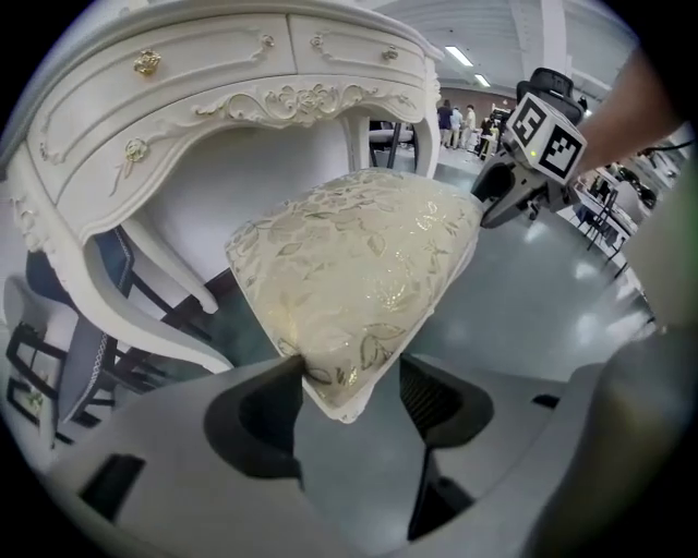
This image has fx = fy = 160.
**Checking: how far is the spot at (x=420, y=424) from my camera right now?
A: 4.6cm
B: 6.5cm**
B

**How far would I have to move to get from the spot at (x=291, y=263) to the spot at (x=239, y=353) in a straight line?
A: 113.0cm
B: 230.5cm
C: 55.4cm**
C

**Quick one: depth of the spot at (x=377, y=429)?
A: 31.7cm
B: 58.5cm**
A

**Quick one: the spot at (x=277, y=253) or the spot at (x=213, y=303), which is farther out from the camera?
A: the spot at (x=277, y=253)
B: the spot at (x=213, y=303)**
B

